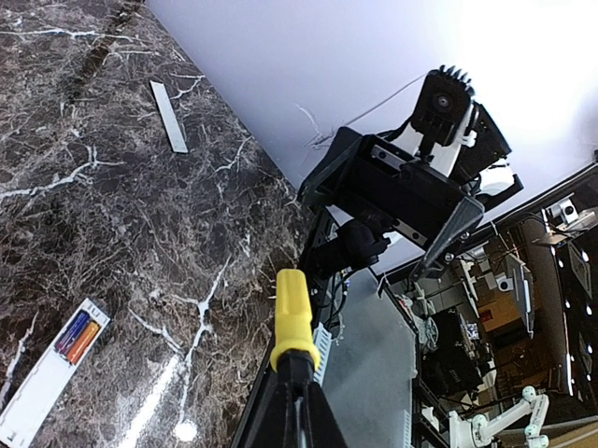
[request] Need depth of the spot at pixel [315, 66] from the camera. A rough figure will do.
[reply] 65 cm
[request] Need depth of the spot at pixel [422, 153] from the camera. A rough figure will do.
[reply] 24 cm
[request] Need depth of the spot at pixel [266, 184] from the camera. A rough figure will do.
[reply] 63 cm
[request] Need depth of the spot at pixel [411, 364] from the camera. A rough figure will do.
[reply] 82 cm
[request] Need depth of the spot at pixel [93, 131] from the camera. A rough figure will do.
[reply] 34 cm
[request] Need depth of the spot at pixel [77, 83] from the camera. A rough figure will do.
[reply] 34 cm
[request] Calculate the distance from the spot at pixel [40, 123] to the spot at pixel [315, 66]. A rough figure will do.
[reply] 56 cm
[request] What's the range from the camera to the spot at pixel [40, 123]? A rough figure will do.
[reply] 28 cm
